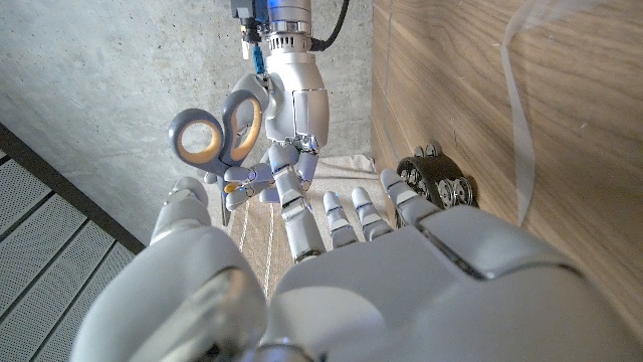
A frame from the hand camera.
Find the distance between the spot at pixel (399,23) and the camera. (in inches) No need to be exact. Roughly 18 inches from the viewpoint.
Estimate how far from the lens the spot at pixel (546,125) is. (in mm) Close to 167 millimetres.
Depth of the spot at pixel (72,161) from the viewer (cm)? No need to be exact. About 108 centimetres.
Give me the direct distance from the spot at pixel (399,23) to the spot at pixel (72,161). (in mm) 1490 millimetres
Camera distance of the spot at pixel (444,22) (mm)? Estimated at 293 millimetres.
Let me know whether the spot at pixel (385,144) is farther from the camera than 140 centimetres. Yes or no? no
